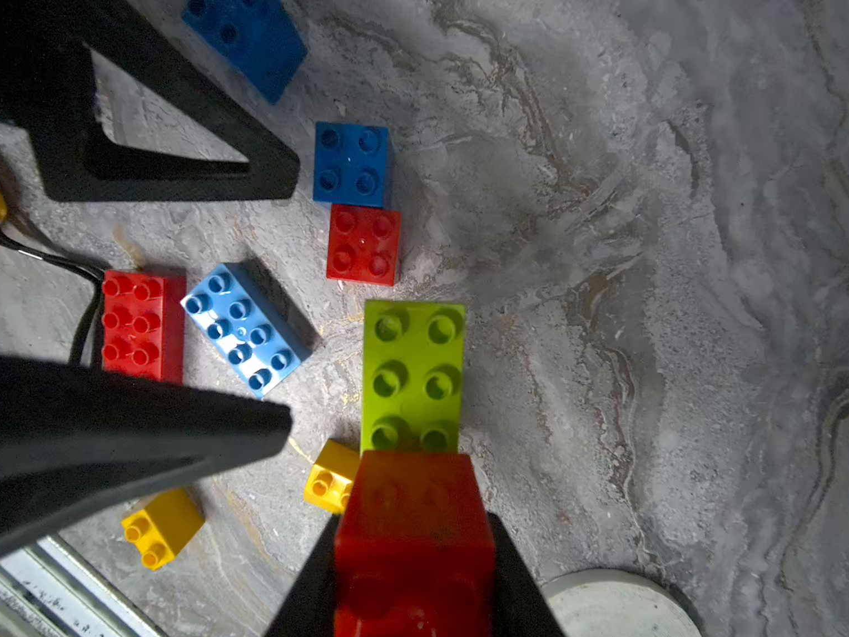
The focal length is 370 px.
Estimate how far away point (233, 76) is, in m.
0.197
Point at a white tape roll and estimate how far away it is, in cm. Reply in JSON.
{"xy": [625, 621], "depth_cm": 22.4}
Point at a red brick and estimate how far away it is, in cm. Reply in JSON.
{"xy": [412, 579], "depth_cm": 7.4}
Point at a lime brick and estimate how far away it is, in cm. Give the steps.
Position in the image: (412, 369)
Edges: (362, 375), (461, 379)
Size in the image = √((461 - 362)² + (379 - 375)²) = 99 px
Physical size ≈ 3.1 cm
Distance from the camera = focal length × physical size / size in the image = 370 × 3.1 / 99 = 11.6 cm
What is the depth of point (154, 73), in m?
0.100
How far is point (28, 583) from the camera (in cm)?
24.4
